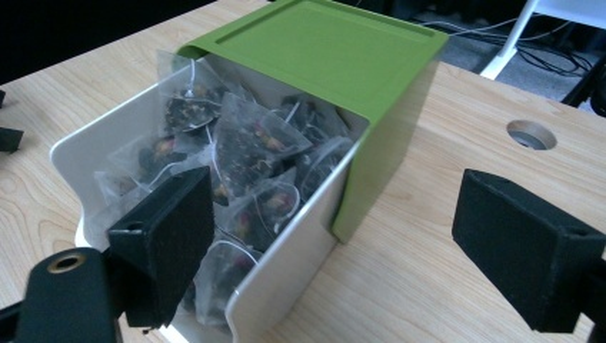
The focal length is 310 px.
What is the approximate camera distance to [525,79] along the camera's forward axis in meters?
1.488

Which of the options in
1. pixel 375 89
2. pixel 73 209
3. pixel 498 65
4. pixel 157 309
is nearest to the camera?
pixel 157 309

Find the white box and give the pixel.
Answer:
(285,272)

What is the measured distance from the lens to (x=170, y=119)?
0.199m

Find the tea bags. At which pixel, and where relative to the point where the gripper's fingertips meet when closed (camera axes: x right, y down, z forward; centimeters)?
[242,150], offset (-4.0, -1.9, 5.0)

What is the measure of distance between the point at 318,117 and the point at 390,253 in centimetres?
13.0

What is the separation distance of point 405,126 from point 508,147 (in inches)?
6.74

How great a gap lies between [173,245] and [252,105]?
107mm

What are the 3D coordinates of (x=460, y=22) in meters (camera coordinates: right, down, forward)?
(0.974, -0.919, 1.882)

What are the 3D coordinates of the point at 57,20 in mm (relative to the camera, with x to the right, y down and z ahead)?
(-611, -380, 771)

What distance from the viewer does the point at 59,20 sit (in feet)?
2.544

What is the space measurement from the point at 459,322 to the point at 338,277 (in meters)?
0.088

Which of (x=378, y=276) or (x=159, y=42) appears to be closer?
(x=378, y=276)

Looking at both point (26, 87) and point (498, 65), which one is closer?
point (26, 87)

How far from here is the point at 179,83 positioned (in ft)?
0.625

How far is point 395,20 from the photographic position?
23.3cm

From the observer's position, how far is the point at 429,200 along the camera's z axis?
28.0cm

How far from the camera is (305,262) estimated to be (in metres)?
0.184

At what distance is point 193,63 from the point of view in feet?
0.628
